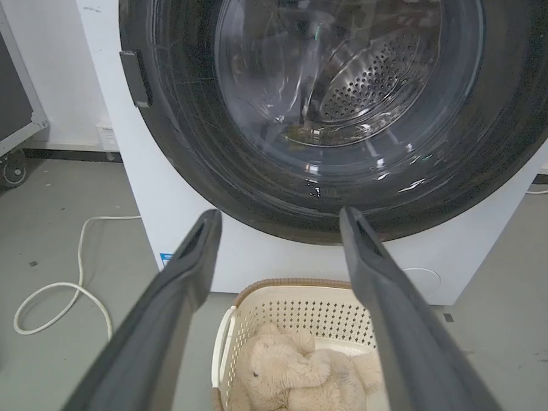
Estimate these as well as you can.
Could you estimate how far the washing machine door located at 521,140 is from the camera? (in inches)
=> ~12.5 in
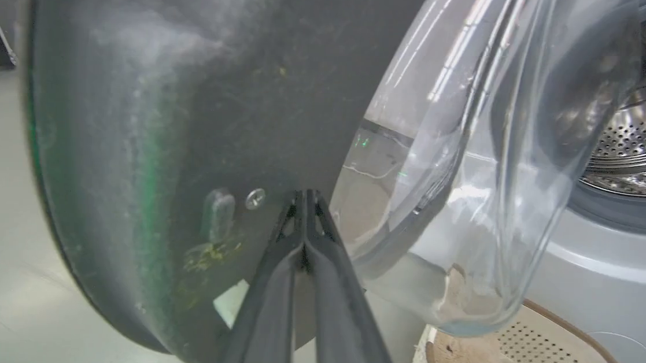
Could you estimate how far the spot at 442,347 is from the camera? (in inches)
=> ~18.5 in
